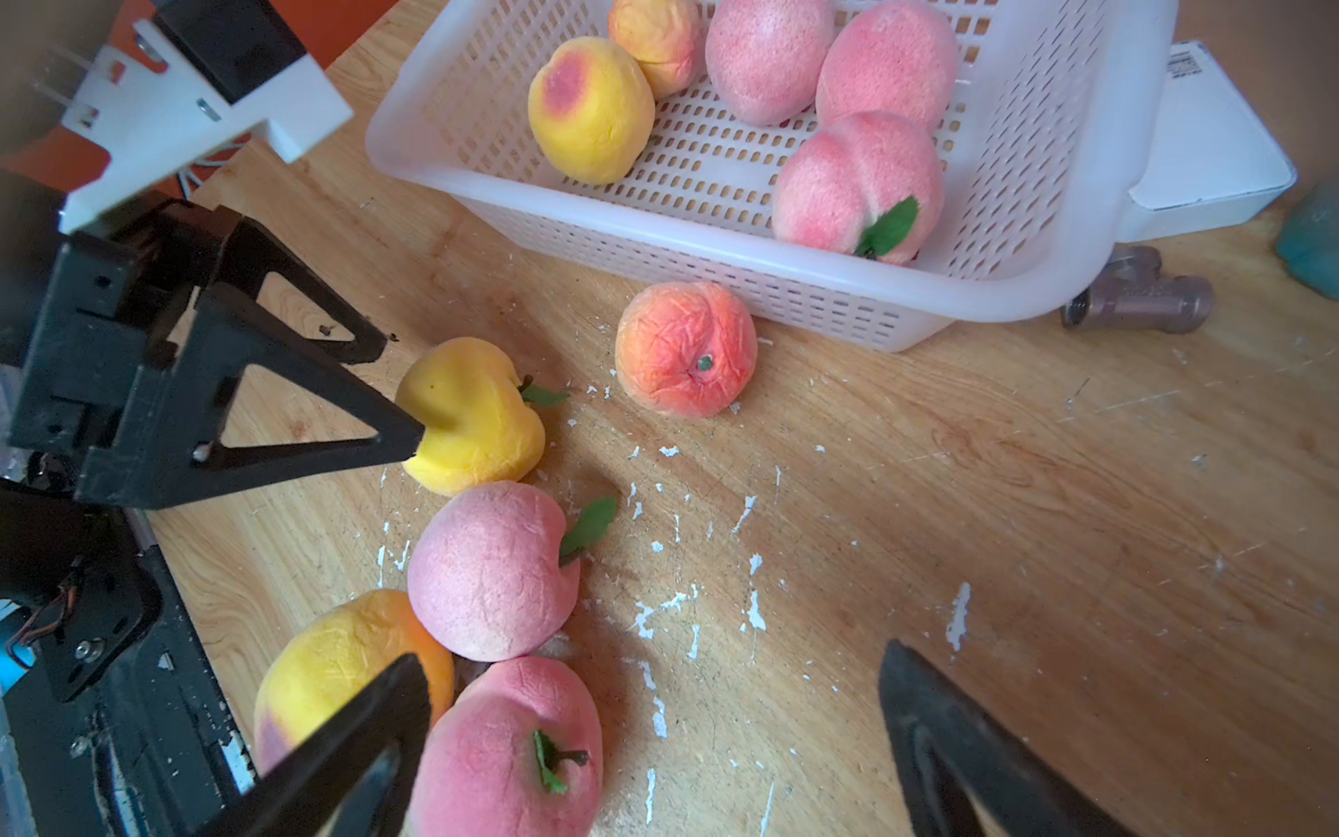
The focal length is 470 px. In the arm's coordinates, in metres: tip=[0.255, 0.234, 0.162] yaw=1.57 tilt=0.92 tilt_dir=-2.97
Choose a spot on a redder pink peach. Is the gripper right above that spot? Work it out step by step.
Redder pink peach: pixel (867, 164)
Going straight down, the gripper lands at: (723, 656)
Gap right in the image ~ 0.084 m
Gap up in the image ~ 0.191 m
Image right, in the arm's axes = (cos(yaw), sin(yaw)) = (cos(1.57), sin(1.57)) = (0.001, 1.000)
Image up, in the arm's axes = (-sin(yaw), cos(yaw)) = (-1.000, 0.001)
Move = gap right * image right + gap up * image up = 0.084 * (0.001, 1.000) + 0.191 * (-1.000, 0.001) = (-0.191, 0.084) m
New position = tip + move = (0.255, 0.234) + (-0.191, 0.084) = (0.064, 0.318) m
Distance to move = sqrt((-0.191)**2 + 0.084**2) = 0.209 m
Lined up (within 0.02 m)? 0.209 >= 0.02, so no
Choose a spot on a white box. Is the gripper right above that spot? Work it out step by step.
White box: pixel (1197, 184)
Going straight down, the gripper lands at: (723, 656)
Gap right in the image ~ 0.250 m
Gap up in the image ~ 0.200 m
Image right, in the arm's axes = (cos(yaw), sin(yaw)) = (cos(1.57), sin(1.57)) = (0.001, 1.000)
Image up, in the arm's axes = (-sin(yaw), cos(yaw)) = (-1.000, 0.001)
Move = gap right * image right + gap up * image up = 0.250 * (0.001, 1.000) + 0.200 * (-1.000, 0.001) = (-0.200, 0.250) m
New position = tip + move = (0.255, 0.234) + (-0.200, 0.250) = (0.055, 0.484) m
Distance to move = sqrt((-0.200)**2 + 0.250**2) = 0.320 m
Lined up (within 0.02 m)? 0.320 >= 0.02, so no
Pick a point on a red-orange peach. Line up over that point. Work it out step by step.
Red-orange peach: pixel (685, 347)
Going straight down, the gripper lands at: (723, 656)
Gap right in the image ~ -0.005 m
Gap up in the image ~ 0.123 m
Image right, in the arm's axes = (cos(yaw), sin(yaw)) = (cos(1.57), sin(1.57)) = (0.001, 1.000)
Image up, in the arm's axes = (-sin(yaw), cos(yaw)) = (-1.000, 0.001)
Move = gap right * image right + gap up * image up = -0.005 * (0.001, 1.000) + 0.123 * (-1.000, 0.001) = (-0.123, -0.005) m
New position = tip + move = (0.255, 0.234) + (-0.123, -0.005) = (0.132, 0.229) m
Distance to move = sqrt((-0.123)**2 + (-0.005)**2) = 0.123 m
Lined up already (within 0.02 m)? 0.123 >= 0.02, so no
